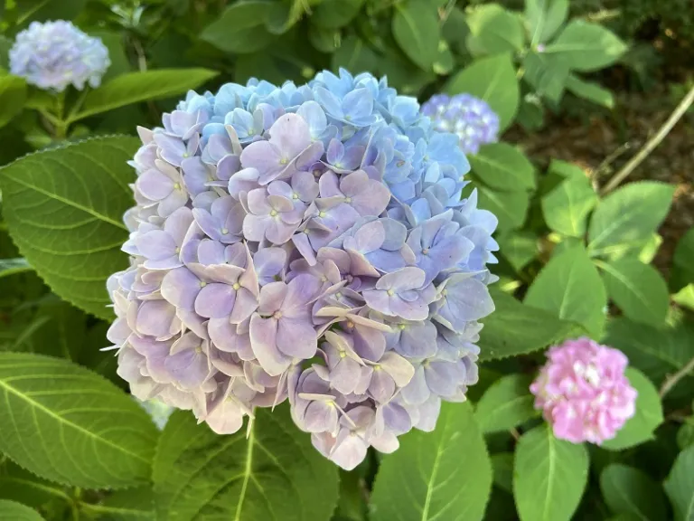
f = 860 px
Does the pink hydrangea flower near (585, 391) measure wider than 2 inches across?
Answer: yes
